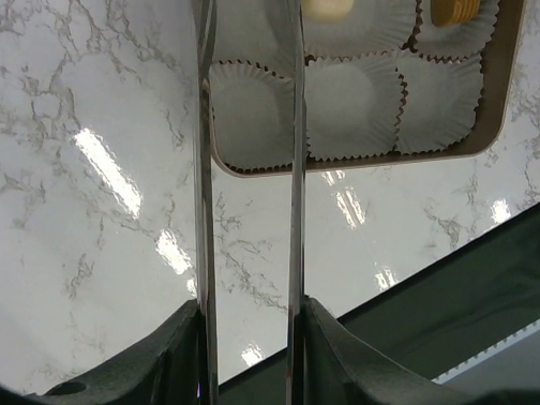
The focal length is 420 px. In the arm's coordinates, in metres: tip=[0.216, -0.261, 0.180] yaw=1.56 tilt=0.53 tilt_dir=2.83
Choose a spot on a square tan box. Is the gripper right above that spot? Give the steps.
Square tan box: at (499, 51)
Spot straight below the gripper: (213, 196)
Gap right in the image ≈ 0.177 m
Gap up in the image ≈ 0.094 m
Image right, in the arm's axes = (cos(yaw), sin(yaw)) = (cos(1.56), sin(1.56)) = (0.011, 1.000)
Image up, in the arm's axes = (-sin(yaw), cos(yaw)) = (-1.000, 0.011)
Move = gap right × image right + gap up × image up = 0.177 × (0.011, 1.000) + 0.094 × (-1.000, 0.011) = (-0.092, 0.178) m
Goal = tip + move = (0.216, -0.261) + (-0.092, 0.178) = (0.124, -0.083) m
Distance to move = √((-0.092)² + 0.178²) = 0.200 m
Lined up (within 0.02 m)? 0.200 ≥ 0.02, so no
